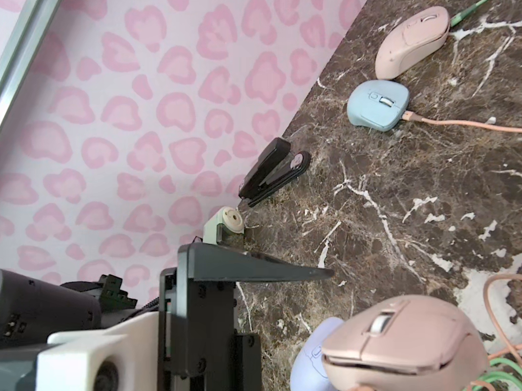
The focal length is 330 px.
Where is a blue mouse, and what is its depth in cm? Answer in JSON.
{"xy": [379, 99], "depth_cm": 43.2}
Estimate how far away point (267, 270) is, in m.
0.18
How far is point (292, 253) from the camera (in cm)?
49.9
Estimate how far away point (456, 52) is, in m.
0.41
